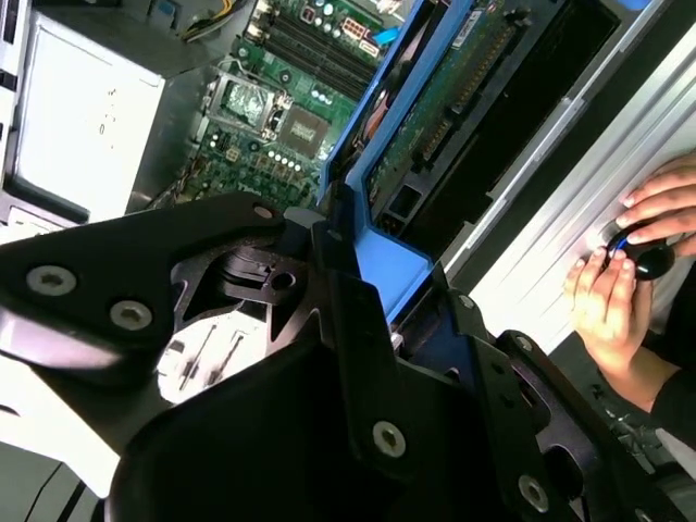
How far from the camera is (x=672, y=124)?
17.30 inches

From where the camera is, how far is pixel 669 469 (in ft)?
5.085

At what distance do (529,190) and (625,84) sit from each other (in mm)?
82

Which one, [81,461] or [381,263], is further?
[381,263]

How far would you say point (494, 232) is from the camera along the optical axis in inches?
12.08

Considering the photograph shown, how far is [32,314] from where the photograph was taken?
0.199ft

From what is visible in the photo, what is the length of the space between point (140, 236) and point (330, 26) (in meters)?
0.350

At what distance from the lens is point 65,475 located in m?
1.180

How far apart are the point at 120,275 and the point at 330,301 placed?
0.039m

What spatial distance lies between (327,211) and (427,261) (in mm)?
36

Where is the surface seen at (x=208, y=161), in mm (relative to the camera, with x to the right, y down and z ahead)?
(-142, -100, 441)

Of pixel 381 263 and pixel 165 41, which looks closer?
pixel 381 263

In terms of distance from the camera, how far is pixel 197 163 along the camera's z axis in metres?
0.443

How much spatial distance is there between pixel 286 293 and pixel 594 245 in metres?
0.504

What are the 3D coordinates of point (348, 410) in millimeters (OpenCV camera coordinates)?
(0, 24, 67)

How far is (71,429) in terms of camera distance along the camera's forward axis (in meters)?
0.063

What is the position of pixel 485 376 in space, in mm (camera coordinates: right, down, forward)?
(30, 25, 91)

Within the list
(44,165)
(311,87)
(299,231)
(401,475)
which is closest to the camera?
(401,475)

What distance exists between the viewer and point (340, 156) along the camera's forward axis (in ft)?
0.756

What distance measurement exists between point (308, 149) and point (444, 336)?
1.149 feet

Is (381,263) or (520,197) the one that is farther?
(520,197)

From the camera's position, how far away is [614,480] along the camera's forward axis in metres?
0.086

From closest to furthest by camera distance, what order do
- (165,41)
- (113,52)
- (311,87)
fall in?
(113,52)
(165,41)
(311,87)
